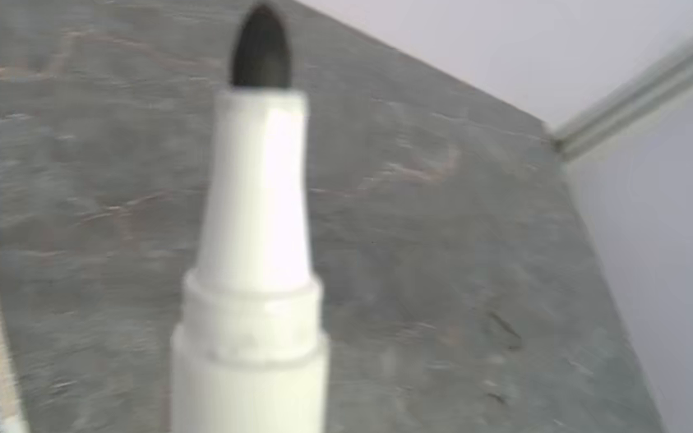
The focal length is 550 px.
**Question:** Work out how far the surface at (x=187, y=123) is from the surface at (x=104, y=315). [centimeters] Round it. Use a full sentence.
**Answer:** The estimated distance from the surface at (x=104, y=315) to the surface at (x=187, y=123) is 15 centimetres.

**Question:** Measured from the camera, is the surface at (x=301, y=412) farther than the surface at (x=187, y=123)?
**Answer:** no

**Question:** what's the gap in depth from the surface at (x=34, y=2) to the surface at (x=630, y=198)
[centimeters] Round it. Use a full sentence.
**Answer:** Depth-wise, the surface at (x=630, y=198) exceeds the surface at (x=34, y=2) by 44 centimetres.

